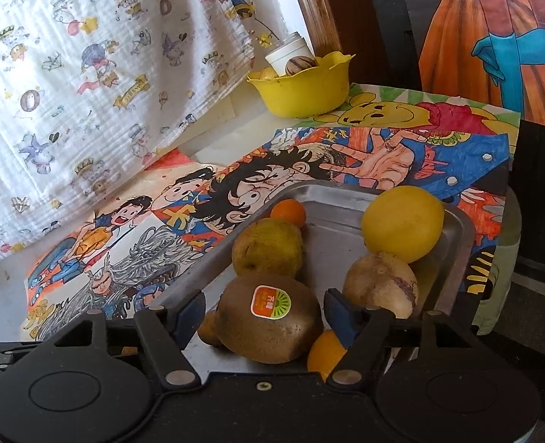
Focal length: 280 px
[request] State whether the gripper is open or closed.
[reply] It is open.
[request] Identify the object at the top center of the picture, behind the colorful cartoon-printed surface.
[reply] It is a yellow bowl-like container with a wavy rim and some items inside.
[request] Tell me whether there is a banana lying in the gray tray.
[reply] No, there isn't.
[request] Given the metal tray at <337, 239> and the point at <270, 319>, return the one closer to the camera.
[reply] point at <270, 319>
